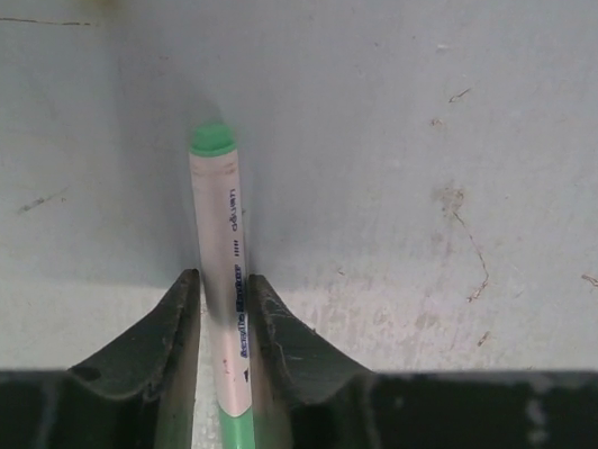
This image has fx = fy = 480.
Input: How far is the spot at pixel 435,316 to the spot at pixel 87,231? Answer in centimetres.
Output: 11.4 centimeters.
Input: Find the depth of the spot at pixel 435,316. Answer in centimetres.
Output: 16.4 centimeters.
Input: Using depth, how far is the spot at pixel 501,177 from the spot at pixel 54,10? Answer in centimetres.
Output: 13.2 centimeters.
Input: distance camera the spot at pixel 54,10
Answer in centimetres.
Output: 11.7 centimeters.
Input: Would you say the spot at pixel 583,225 or the spot at pixel 87,231 is farther from the camera?
Output: The spot at pixel 583,225.
Input: How far away from the viewer does the spot at pixel 501,177 sit? Answer in centimetres.
Output: 15.0 centimeters.
